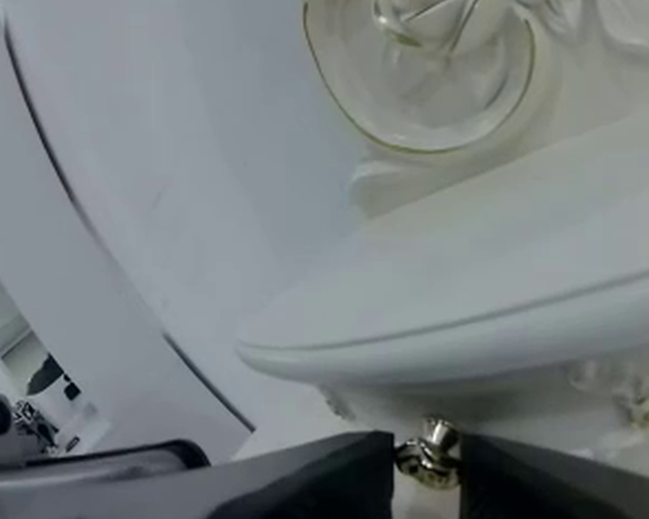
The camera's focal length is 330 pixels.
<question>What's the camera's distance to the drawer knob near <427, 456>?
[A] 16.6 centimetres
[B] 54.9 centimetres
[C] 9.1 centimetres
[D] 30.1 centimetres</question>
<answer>C</answer>
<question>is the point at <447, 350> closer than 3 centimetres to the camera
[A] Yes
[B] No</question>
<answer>B</answer>
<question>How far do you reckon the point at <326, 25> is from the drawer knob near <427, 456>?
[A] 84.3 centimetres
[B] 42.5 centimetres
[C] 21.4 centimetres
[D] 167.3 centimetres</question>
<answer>C</answer>
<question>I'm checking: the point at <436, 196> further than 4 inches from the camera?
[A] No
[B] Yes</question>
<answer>B</answer>
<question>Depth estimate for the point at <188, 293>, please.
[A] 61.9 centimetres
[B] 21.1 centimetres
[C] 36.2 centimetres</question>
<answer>A</answer>
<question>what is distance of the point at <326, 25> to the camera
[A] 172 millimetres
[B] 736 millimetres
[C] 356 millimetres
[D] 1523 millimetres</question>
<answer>A</answer>
